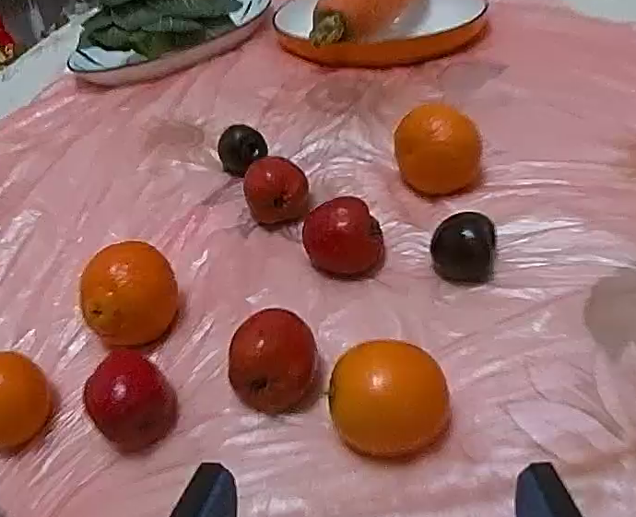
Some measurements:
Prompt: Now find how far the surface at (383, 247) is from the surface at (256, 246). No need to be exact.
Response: Roughly 61 millimeters in a straight line.

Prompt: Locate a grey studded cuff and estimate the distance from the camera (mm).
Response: I can't tell, because I don't see any grey studded cuff.

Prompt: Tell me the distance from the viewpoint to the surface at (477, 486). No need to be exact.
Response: That's 155 millimeters.

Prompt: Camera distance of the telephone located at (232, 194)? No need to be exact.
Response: This photo doesn't show any telephone.

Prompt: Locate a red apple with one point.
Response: (273, 358)

